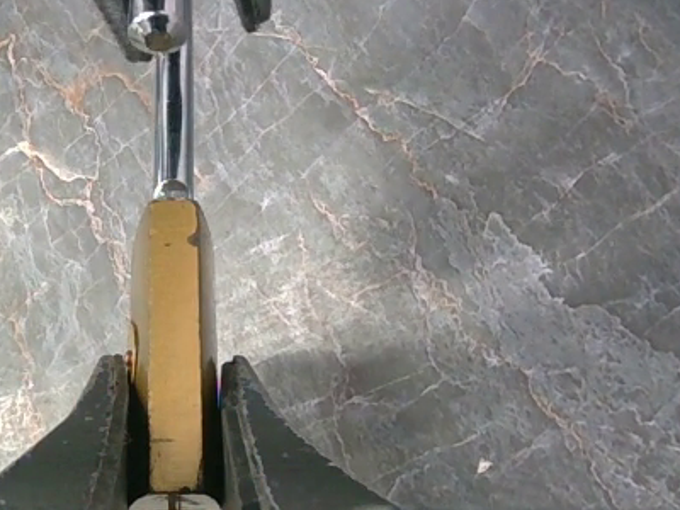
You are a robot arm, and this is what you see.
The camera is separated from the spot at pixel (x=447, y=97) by 8 inches.
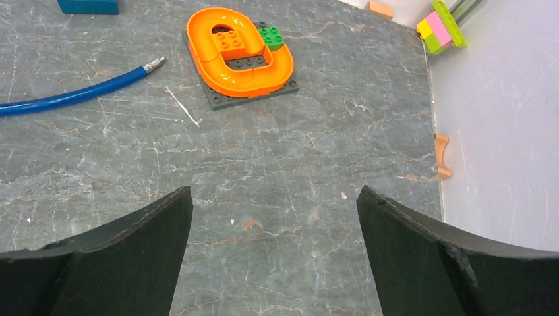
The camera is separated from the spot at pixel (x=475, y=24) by 19 inches.
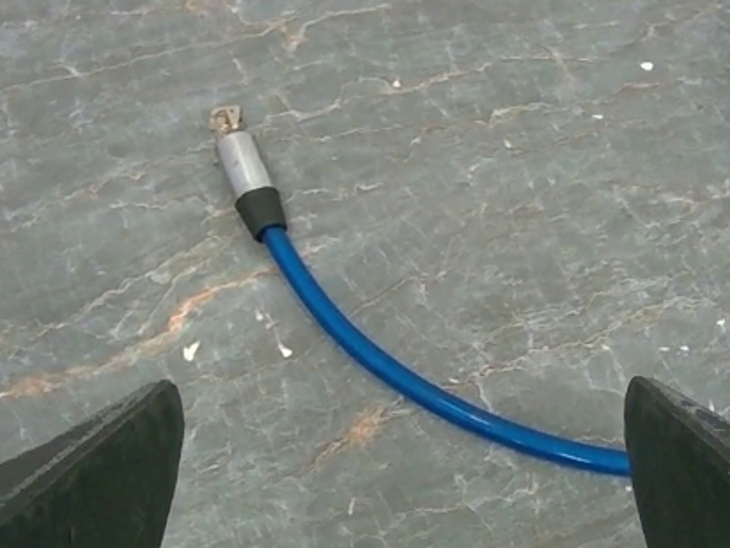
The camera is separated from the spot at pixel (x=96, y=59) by 19 inches.
